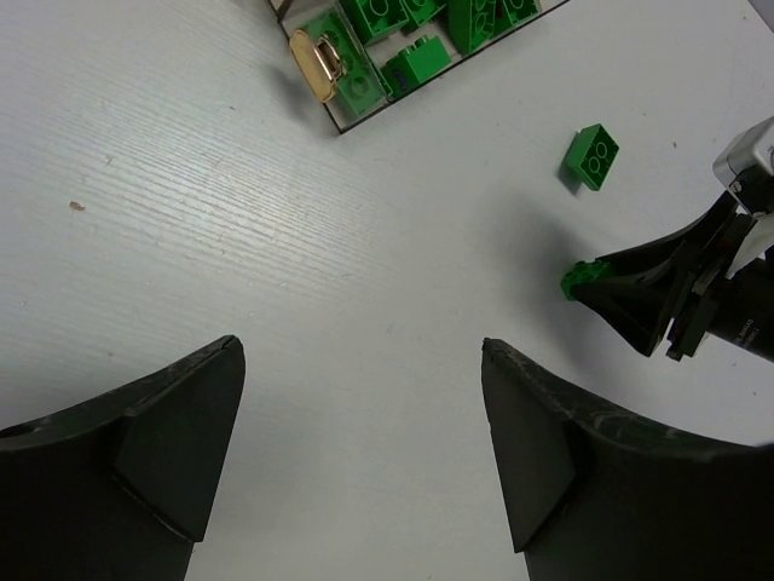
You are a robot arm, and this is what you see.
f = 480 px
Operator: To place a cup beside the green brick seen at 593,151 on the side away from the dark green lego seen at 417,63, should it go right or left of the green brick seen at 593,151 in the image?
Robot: right
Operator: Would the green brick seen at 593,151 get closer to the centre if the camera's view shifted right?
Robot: yes
